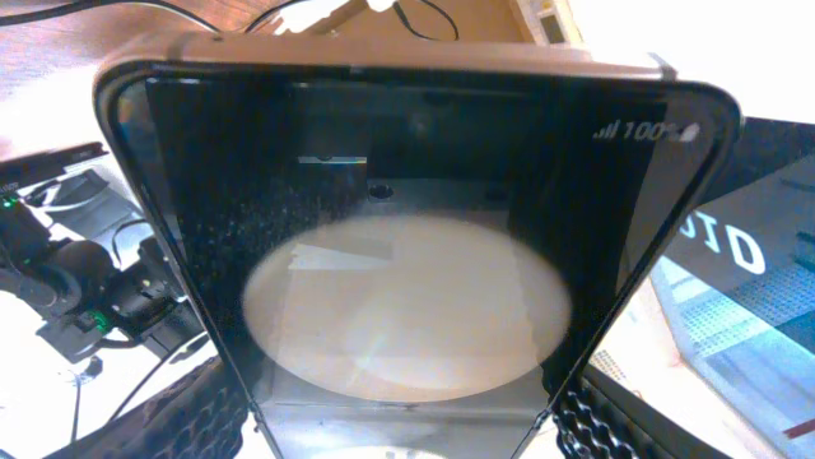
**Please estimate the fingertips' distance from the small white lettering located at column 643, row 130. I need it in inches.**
Distance is 2.8 inches.

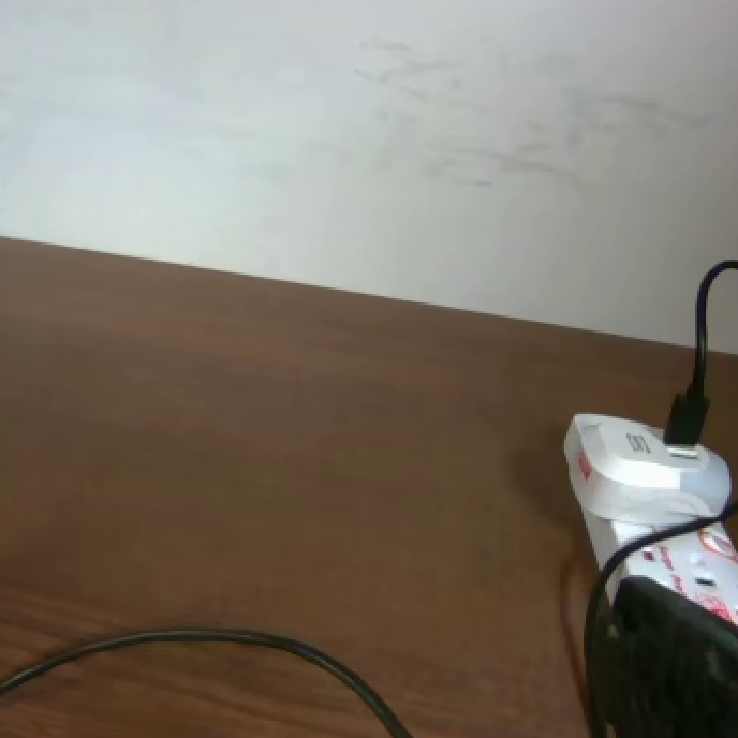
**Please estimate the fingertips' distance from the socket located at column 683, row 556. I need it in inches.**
Distance is 12.3 inches.

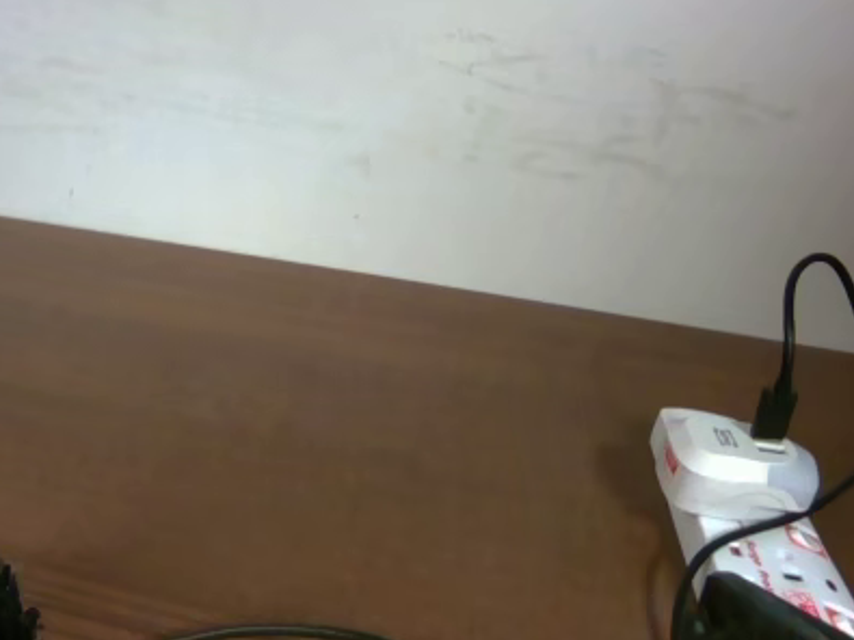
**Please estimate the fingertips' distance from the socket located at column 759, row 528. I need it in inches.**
Distance is 12.4 inches.

